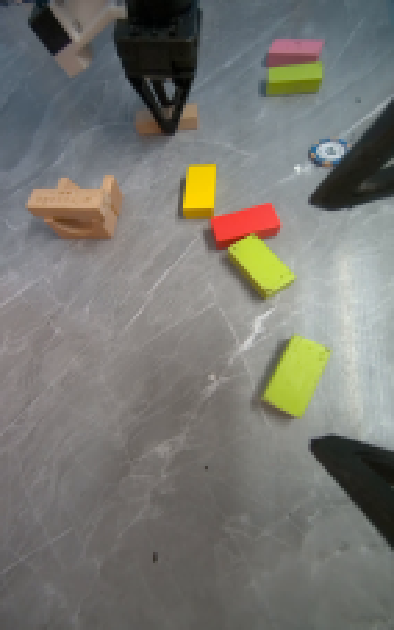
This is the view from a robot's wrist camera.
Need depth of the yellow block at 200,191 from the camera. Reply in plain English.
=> Roughly 25.6cm.
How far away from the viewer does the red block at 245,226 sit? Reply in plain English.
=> Looks like 23.6cm.
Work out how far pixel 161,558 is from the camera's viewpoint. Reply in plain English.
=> Looks like 16.5cm.
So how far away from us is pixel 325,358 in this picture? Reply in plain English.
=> Close to 18.8cm.
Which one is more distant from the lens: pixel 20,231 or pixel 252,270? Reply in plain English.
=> Pixel 20,231 sits farther back.
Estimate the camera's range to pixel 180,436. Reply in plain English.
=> Maybe 19.1cm.
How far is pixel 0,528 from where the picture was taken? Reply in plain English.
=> Roughly 18.0cm.
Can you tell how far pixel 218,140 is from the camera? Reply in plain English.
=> Around 30.0cm.
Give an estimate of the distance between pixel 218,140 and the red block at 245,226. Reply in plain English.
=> Straight line: 14.6cm.
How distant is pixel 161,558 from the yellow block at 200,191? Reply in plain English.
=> Around 32.6cm, point to point.
